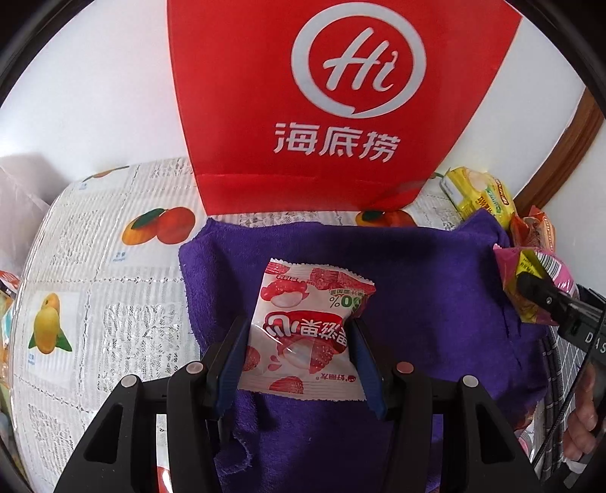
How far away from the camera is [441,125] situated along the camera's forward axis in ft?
0.442

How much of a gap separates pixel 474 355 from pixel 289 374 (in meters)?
0.192

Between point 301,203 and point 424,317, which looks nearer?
point 424,317

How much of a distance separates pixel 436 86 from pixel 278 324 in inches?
7.22

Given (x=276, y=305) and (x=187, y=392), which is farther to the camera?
(x=276, y=305)

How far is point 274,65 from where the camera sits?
9.5 centimetres

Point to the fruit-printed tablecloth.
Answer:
(94, 303)

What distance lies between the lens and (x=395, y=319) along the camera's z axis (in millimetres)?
176

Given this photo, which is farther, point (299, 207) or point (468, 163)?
point (468, 163)

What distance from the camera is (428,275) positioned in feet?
0.660

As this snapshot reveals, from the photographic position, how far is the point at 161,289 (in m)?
0.167

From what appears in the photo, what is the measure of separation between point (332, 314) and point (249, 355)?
4.5 centimetres

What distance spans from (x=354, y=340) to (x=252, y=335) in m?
0.049

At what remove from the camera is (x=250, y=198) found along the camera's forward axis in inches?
7.90

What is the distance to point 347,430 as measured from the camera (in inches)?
5.07

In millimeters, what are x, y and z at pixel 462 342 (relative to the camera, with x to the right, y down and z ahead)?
(155, 75, 172)

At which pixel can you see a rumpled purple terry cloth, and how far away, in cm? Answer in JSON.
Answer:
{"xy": [428, 295], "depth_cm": 19.1}

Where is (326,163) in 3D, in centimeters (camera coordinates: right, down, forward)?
(2.2, -7.9, 17.0)

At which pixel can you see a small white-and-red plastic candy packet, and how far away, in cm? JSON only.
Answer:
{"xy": [303, 326], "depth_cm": 10.8}

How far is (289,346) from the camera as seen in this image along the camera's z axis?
4.12 inches
